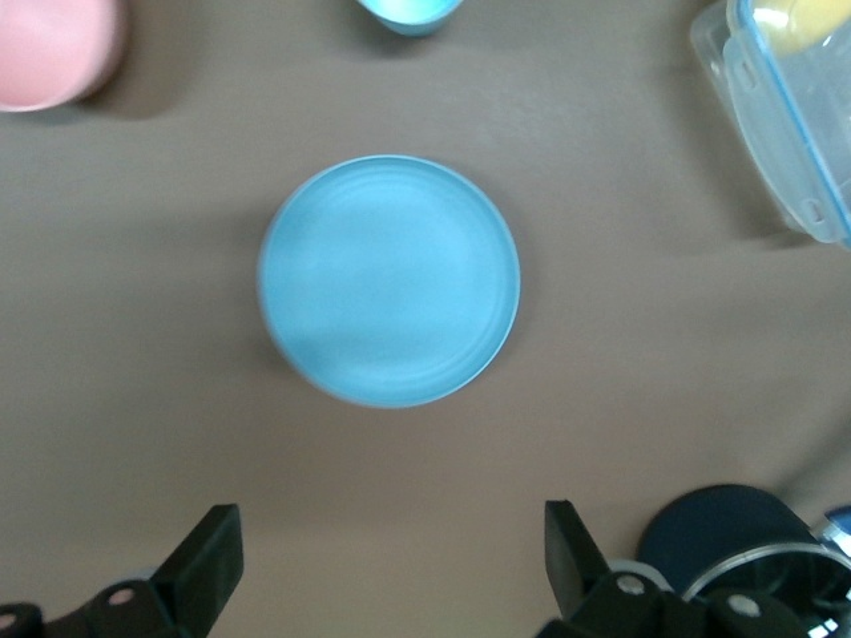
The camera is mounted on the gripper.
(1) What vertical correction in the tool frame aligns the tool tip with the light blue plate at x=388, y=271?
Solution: 0.070m up in the tool frame.
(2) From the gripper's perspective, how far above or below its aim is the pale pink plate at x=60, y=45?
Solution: 0.229m up in the wrist view.
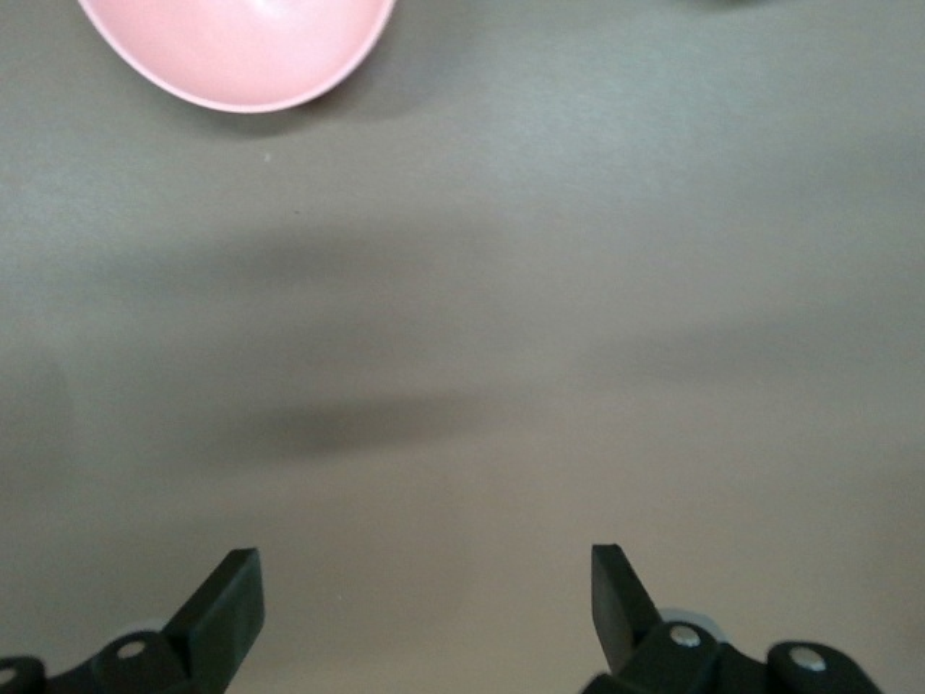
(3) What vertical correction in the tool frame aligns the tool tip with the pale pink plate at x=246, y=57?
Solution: 0.188m up in the tool frame.
